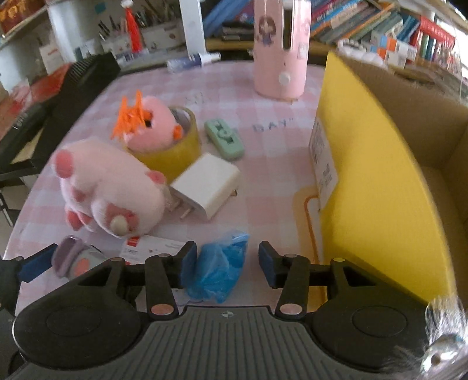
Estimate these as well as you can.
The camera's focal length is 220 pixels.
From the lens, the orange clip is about 171mm away.
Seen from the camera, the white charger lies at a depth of 183mm.
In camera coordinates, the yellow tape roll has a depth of 192mm.
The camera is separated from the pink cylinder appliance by 243mm.
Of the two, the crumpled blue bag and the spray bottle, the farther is the spray bottle.
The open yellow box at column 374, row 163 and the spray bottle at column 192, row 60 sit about 425mm from each other.
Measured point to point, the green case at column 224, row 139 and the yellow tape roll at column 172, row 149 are 66mm apart.
